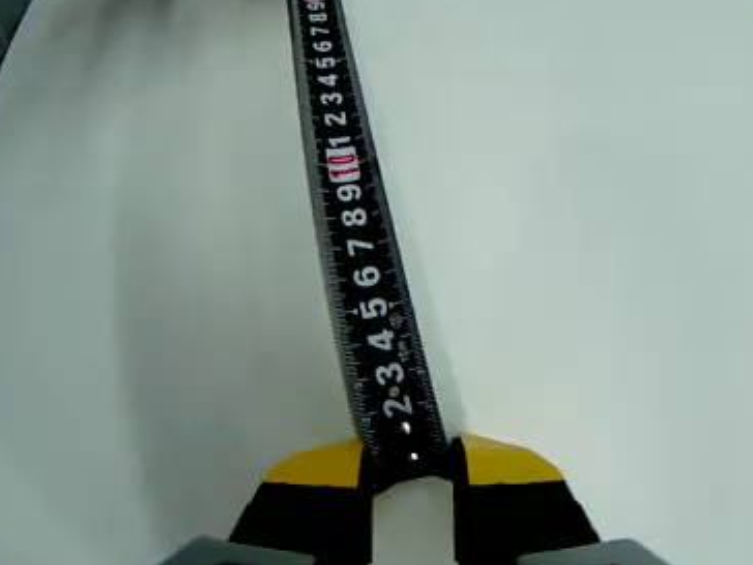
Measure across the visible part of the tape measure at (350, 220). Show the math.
Actual size: about 2.2 cm
Edges: (316, 229), (387, 212)
Size in the image = sqrt((387 - 316)^2 + (229 - 212)^2) = 73 px
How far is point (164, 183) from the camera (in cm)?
16.1
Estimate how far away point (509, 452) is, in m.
0.095
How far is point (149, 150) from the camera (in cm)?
16.7
